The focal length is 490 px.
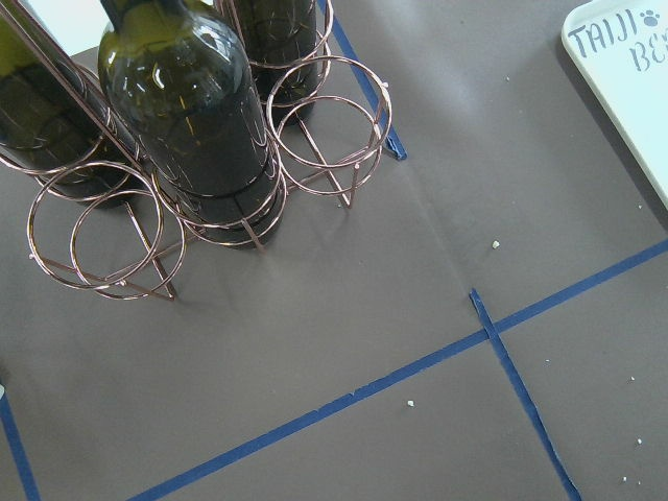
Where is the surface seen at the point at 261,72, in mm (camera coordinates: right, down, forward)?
(-56, -139, 374)

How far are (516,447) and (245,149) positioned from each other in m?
0.33

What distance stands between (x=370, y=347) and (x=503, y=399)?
0.12 metres

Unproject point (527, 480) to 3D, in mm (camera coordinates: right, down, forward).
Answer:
(162, 190, 406)

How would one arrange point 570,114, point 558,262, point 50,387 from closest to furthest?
point 50,387 → point 558,262 → point 570,114

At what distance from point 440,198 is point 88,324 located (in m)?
0.33

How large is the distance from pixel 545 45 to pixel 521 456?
39.5 cm

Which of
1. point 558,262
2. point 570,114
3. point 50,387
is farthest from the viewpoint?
point 570,114

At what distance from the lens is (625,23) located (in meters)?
0.50

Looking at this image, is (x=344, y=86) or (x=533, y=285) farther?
(x=344, y=86)

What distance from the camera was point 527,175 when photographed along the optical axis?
1.512 feet

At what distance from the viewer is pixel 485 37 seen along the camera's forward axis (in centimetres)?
48.9

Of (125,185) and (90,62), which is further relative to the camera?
(90,62)

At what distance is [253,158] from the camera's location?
30.5cm

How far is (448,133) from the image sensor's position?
466mm

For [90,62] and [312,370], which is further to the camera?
[90,62]

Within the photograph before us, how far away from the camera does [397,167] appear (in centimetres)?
45.7

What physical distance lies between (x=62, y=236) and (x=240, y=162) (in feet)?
0.76

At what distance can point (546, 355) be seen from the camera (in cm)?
42.7

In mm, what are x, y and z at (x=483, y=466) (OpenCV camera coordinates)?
(125, 178, 407)

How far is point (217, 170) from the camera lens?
290mm

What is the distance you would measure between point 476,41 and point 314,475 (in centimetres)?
43.6

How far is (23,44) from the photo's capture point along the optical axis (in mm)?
277
